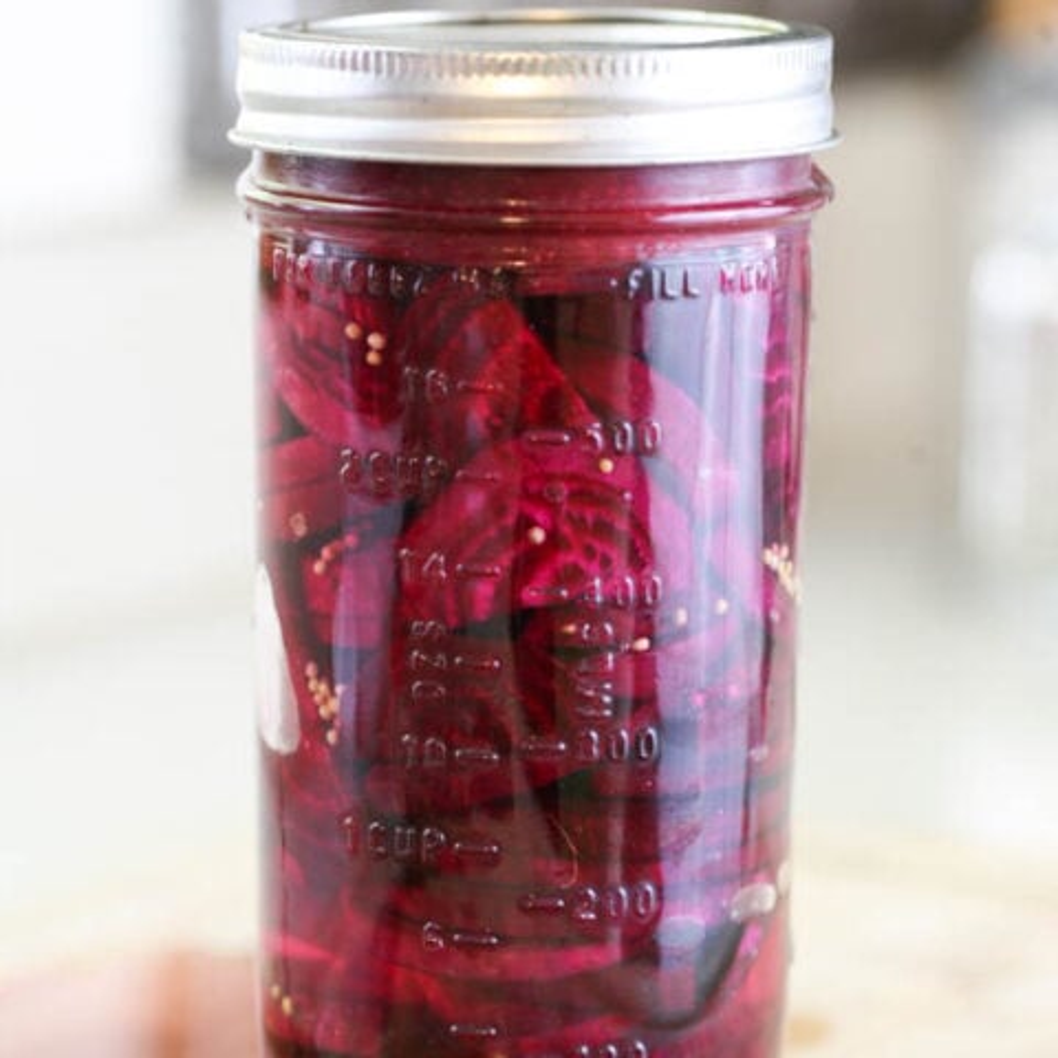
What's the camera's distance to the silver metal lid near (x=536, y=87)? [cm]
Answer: 51.4 centimeters
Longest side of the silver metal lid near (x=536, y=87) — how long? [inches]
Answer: 3.5 inches
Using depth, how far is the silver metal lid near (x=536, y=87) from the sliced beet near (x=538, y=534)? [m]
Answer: 0.070 meters
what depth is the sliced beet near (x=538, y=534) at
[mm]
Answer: 534 millimeters
